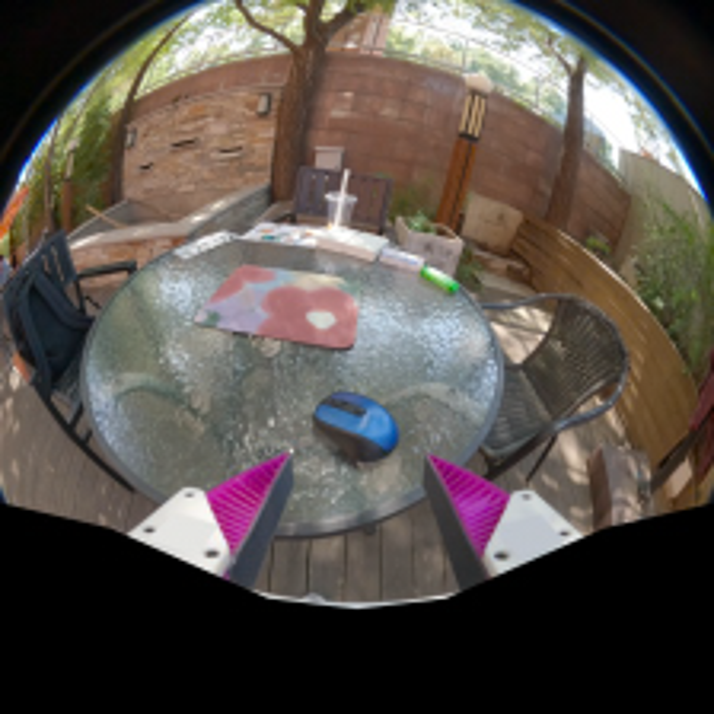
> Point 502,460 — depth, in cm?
65.2 cm.
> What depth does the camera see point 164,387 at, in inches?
11.2 in.
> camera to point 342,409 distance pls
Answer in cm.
28.9 cm.
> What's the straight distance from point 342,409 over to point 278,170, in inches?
127.8 in.
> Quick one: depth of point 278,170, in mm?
2552 mm.
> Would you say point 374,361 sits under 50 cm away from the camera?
Yes.
